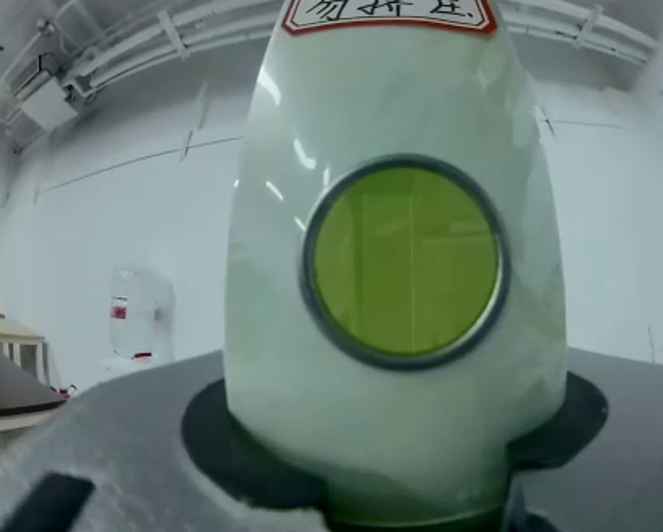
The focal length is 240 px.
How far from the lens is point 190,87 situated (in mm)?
1611

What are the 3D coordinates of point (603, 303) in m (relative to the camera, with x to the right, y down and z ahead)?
(1.412, 0.301, 0.832)

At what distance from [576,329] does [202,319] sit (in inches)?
74.62

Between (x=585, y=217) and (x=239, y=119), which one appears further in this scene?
(x=239, y=119)

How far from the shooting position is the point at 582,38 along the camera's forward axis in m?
0.650

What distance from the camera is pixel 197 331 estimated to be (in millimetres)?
1268

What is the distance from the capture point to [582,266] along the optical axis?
88.8cm

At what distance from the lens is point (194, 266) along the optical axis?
1323 millimetres

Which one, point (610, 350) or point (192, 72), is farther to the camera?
point (192, 72)

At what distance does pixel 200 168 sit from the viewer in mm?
1422

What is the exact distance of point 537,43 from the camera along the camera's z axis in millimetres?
929

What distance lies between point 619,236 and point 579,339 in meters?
0.715

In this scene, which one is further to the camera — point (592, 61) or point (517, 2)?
point (592, 61)

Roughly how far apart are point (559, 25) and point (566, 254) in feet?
5.410

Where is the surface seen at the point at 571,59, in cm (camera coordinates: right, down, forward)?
(203.3, -176.5, 97.4)

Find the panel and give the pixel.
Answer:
[397,124]

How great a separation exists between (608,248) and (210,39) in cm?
285.5

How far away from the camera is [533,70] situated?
1063mm
